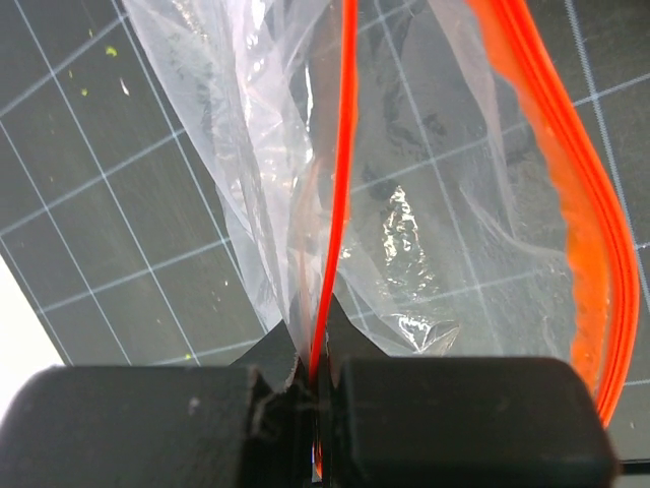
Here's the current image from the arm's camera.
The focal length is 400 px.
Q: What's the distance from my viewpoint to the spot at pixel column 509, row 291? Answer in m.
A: Roughly 0.339m
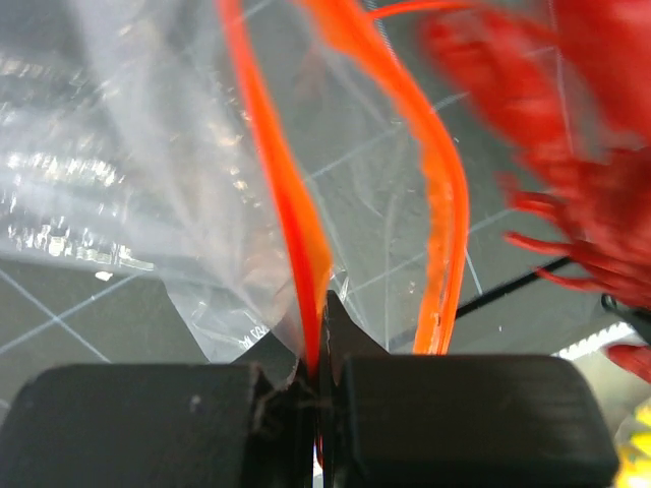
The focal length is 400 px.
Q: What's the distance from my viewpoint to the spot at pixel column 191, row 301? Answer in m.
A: Roughly 0.325m
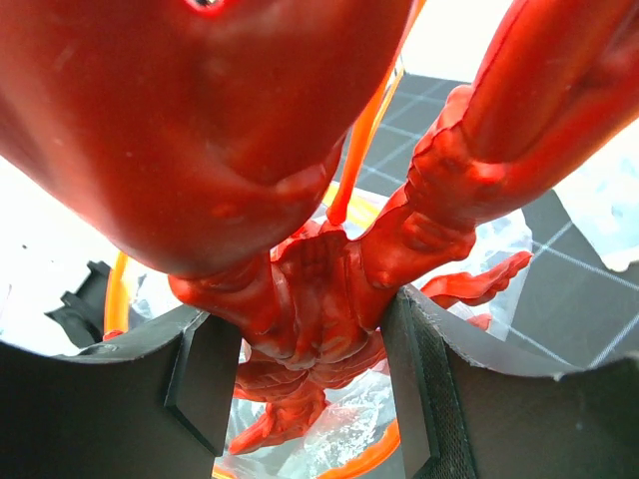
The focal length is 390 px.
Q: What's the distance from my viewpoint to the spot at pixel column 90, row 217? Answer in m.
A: Roughly 0.063m
